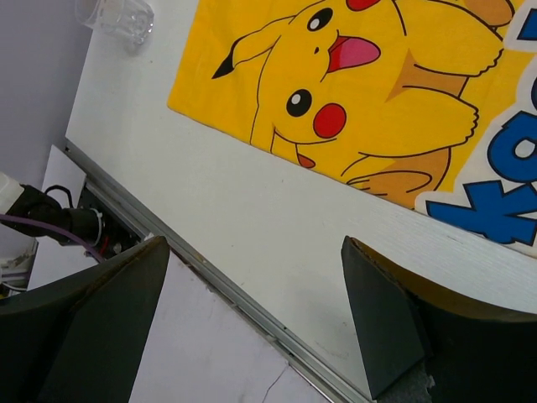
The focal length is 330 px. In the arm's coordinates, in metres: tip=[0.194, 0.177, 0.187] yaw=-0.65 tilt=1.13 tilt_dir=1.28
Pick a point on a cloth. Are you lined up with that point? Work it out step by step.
Cloth: pixel (392, 96)
Where the gripper would land if lowered straight down: (381, 245)
Gap right in the picture ≈ 0.017 m
Gap up in the picture ≈ 0.131 m
Picture right, in the arm's axes = (cos(yaw), sin(yaw)) = (cos(-0.65), sin(-0.65)) = (0.796, -0.605)
Picture up, in the arm's axes = (-sin(yaw), cos(yaw)) = (0.605, 0.796)
Move = gap right × picture right + gap up × picture up = 0.017 × (0.796, -0.605) + 0.131 × (0.605, 0.796) = (0.093, 0.094) m
New position = tip + move = (0.194, 0.177) + (0.093, 0.094) = (0.287, 0.271) m
Distance to move = √(0.093² + 0.094²) = 0.132 m
Lined up (within 0.02 m)? 0.132 ≥ 0.02, so no
